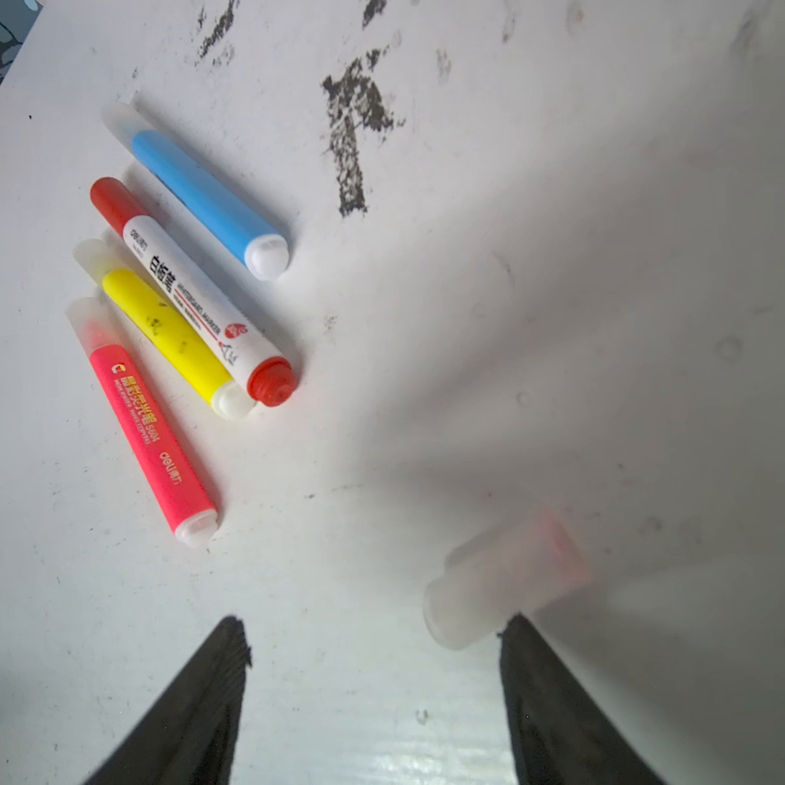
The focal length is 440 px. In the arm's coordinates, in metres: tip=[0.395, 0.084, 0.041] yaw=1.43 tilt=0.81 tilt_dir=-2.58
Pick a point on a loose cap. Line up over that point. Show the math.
Loose cap: at (502, 584)
Going straight down, the gripper lands at: (427, 599)
Error right in the picture ≈ 0.020 m
Error up in the picture ≈ 0.007 m
Picture right, in the arm's axes = (cos(yaw), sin(yaw)) = (cos(1.43), sin(1.43)) = (0.140, 0.990)
Picture up, in the arm's axes = (-sin(yaw), cos(yaw)) = (-0.990, 0.140)
Move = error right · picture right + error up · picture up = 0.020 · (0.140, 0.990) + 0.007 · (-0.990, 0.140) = (-0.004, 0.021) m
New position = tip + move = (0.395, 0.084) + (-0.004, 0.021) = (0.391, 0.105) m
Distance to move = √((-0.004)² + 0.021²) = 0.021 m
Lined up before moving (within 0.02 m)? 0.021 ≥ 0.02, so no
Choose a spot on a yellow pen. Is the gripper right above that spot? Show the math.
Yellow pen: at (169, 332)
Going straight down, the gripper lands at: (427, 599)
Error right in the picture ≈ -0.096 m
Error up in the picture ≈ 0.077 m
Picture right, in the arm's axes = (cos(yaw), sin(yaw)) = (cos(1.43), sin(1.43)) = (0.140, 0.990)
Picture up, in the arm's axes = (-sin(yaw), cos(yaw)) = (-0.990, 0.140)
Move = error right · picture right + error up · picture up = -0.096 · (0.140, 0.990) + 0.077 · (-0.990, 0.140) = (-0.090, -0.084) m
New position = tip + move = (0.395, 0.084) + (-0.090, -0.084) = (0.305, 0.000) m
Distance to move = √((-0.090)² + (-0.084)²) = 0.123 m
Lined up (within 0.02 m)? 0.123 ≥ 0.02, so no
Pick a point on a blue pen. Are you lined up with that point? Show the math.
Blue pen: at (203, 197)
Going straight down, the gripper lands at: (427, 599)
Error right in the picture ≈ -0.076 m
Error up in the picture ≈ 0.120 m
Picture right, in the arm's axes = (cos(yaw), sin(yaw)) = (cos(1.43), sin(1.43)) = (0.140, 0.990)
Picture up, in the arm's axes = (-sin(yaw), cos(yaw)) = (-0.990, 0.140)
Move = error right · picture right + error up · picture up = -0.076 · (0.140, 0.990) + 0.120 · (-0.990, 0.140) = (-0.129, -0.058) m
New position = tip + move = (0.395, 0.084) + (-0.129, -0.058) = (0.266, 0.026) m
Distance to move = √((-0.129)² + (-0.058)²) = 0.141 m
Lined up (within 0.02 m)? 0.141 ≥ 0.02, so no
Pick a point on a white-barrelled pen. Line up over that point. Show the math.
White-barrelled pen: at (190, 292)
Going straight down, the gripper lands at: (427, 599)
Error right in the picture ≈ -0.080 m
Error up in the picture ≈ 0.088 m
Picture right, in the arm's axes = (cos(yaw), sin(yaw)) = (cos(1.43), sin(1.43)) = (0.140, 0.990)
Picture up, in the arm's axes = (-sin(yaw), cos(yaw)) = (-0.990, 0.140)
Move = error right · picture right + error up · picture up = -0.080 · (0.140, 0.990) + 0.088 · (-0.990, 0.140) = (-0.098, -0.067) m
New position = tip + move = (0.395, 0.084) + (-0.098, -0.067) = (0.297, 0.017) m
Distance to move = √((-0.098)² + (-0.067)²) = 0.119 m
Lined up before moving (within 0.02 m)? 0.119 ≥ 0.02, so no
